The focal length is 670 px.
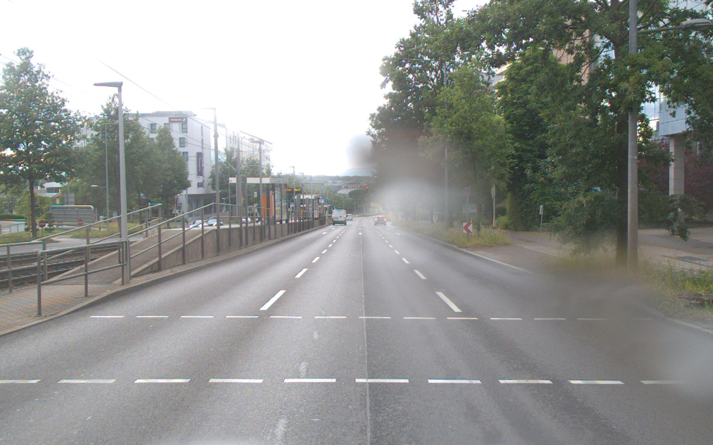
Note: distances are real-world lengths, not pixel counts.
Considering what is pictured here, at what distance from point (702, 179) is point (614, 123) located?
42.1 metres

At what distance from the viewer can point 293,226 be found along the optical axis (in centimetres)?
5218

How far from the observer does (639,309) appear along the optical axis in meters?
11.5

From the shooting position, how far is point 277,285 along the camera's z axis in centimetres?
1518

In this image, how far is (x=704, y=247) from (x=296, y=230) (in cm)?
3029

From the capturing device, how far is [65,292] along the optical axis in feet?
43.3

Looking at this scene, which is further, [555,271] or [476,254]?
[476,254]

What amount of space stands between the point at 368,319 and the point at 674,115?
1195cm

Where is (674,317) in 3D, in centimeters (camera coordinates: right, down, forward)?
(510, 146, 1056)

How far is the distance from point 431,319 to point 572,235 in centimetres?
804

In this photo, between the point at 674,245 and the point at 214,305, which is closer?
the point at 214,305

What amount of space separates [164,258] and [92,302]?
6.19 metres

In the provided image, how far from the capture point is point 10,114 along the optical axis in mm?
50704

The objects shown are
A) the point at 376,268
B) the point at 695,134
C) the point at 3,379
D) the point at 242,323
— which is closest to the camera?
the point at 3,379

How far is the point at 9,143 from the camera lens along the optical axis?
5114 centimetres

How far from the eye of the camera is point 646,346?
819cm

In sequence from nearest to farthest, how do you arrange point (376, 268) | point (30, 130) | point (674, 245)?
point (376, 268)
point (674, 245)
point (30, 130)

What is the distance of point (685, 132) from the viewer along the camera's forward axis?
1534cm

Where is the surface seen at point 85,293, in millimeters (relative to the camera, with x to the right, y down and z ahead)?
(-5129, 1290, 12755)

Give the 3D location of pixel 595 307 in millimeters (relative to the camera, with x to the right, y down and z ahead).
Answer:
(4242, 1448, 11732)

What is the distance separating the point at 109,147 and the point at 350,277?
60352 millimetres

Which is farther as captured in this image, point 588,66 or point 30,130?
point 30,130

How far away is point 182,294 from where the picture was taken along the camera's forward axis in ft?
44.2
